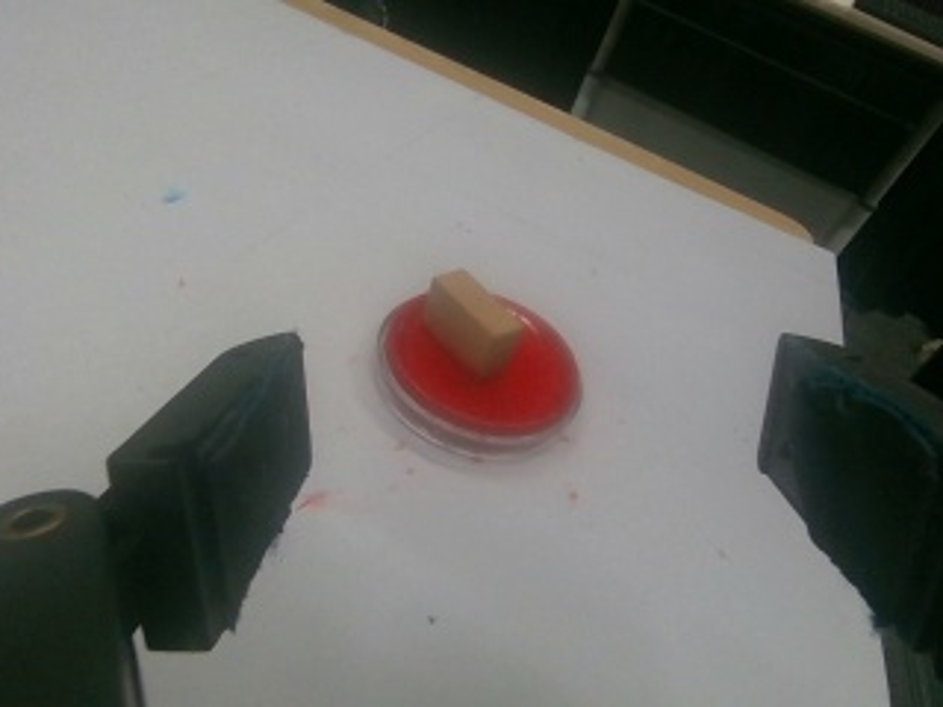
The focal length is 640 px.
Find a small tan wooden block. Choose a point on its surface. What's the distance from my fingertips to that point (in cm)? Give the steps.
Where the fingertips would meet: at (535, 402), depth ≈ 11.2 cm
Small tan wooden block: at (475, 328), depth ≈ 22.0 cm
Ahead = object depth − fingertip depth = 22.0 − 11.2 = 10.8 cm
Right of the fingertips ≈ -1.2 cm
Down from the fingertips ≈ -1.7 cm
Distance = √(ahead² + right² + down²) = √(10.8² + (-1.2)² + (-1.7)²) = 11.0 cm
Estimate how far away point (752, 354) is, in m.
0.330
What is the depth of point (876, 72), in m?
1.371
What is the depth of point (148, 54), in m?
0.367
